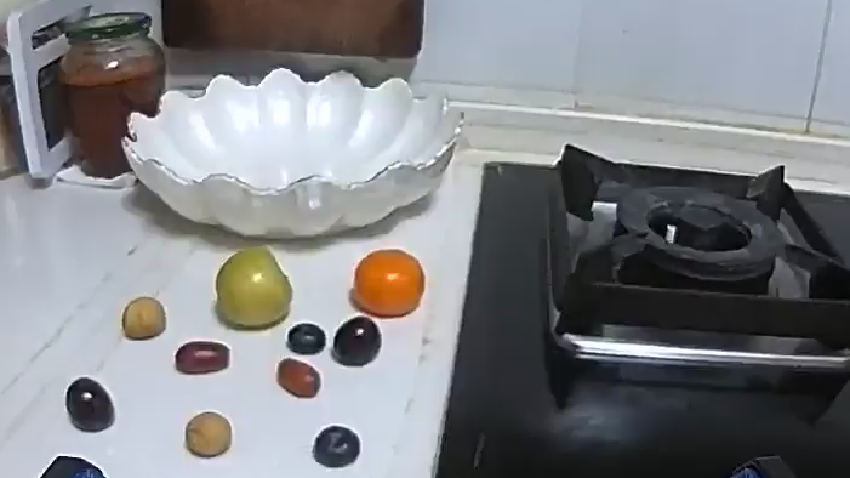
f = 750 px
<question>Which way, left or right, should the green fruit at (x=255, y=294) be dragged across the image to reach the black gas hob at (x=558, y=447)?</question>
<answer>Right.</answer>
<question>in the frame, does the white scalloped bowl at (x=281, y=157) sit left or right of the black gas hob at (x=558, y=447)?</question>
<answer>Left.</answer>
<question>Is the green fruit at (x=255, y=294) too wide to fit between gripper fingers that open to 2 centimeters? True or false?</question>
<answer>True.</answer>
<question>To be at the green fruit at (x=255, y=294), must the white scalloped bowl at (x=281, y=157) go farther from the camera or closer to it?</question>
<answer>Closer.</answer>
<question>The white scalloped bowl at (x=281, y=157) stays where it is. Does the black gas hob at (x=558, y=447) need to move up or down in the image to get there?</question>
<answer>Up.</answer>
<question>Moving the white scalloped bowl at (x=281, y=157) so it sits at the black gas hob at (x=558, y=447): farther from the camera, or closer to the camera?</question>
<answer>Closer.</answer>
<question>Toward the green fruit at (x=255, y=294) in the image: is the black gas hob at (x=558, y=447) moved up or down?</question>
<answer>Up.</answer>
